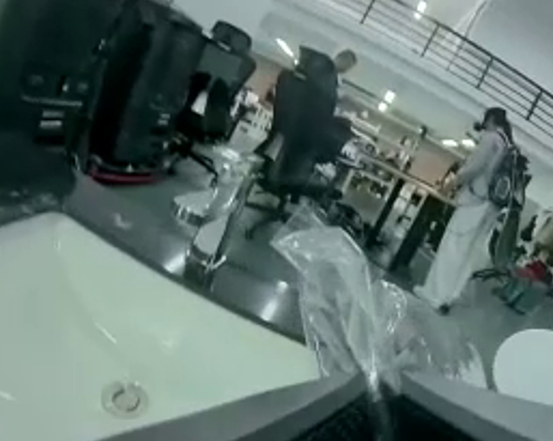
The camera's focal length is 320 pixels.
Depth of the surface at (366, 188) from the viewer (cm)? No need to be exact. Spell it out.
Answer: five hundred thirty-nine centimetres
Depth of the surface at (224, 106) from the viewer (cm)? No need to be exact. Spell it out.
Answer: two hundred thirty-four centimetres
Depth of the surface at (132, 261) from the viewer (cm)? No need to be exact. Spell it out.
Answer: forty-four centimetres
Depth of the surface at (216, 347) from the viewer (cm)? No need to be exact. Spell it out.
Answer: thirty-five centimetres
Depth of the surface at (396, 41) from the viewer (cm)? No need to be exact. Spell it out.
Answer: four hundred ninety-two centimetres
